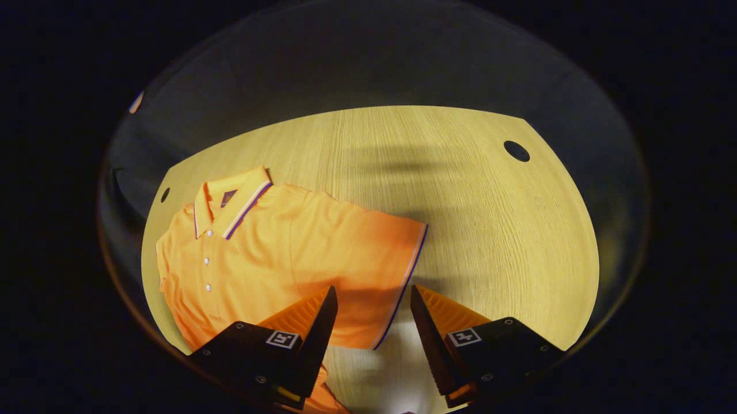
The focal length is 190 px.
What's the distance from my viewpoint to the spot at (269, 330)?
Approx. 6.4 centimeters.
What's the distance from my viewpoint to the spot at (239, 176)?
Approx. 22.9 centimeters.
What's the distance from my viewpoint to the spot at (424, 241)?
Approx. 17.3 centimeters.
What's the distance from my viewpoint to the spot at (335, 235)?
Approx. 18.3 centimeters.
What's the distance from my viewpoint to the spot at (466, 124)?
Approx. 26.2 centimeters.
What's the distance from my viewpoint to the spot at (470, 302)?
Approx. 13.8 centimeters.
